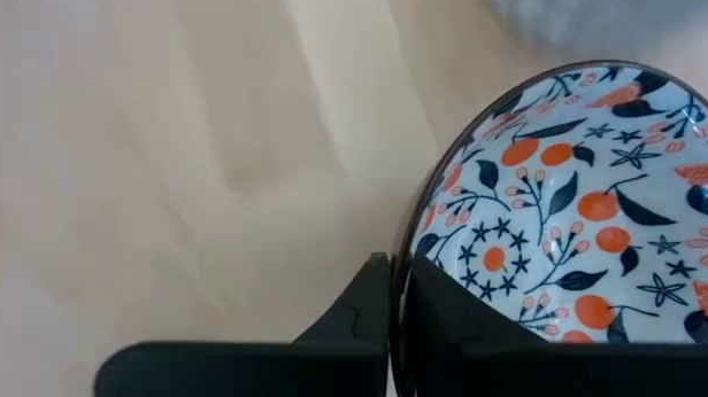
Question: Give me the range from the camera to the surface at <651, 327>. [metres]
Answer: About 0.145 metres

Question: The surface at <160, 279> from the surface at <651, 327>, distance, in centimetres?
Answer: About 19.6 centimetres

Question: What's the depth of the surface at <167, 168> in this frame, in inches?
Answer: About 6.1 inches

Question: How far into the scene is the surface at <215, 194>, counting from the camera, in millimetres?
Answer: About 157 millimetres

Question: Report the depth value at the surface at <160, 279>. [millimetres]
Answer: About 149 millimetres

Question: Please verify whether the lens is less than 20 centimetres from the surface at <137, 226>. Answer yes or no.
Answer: Yes

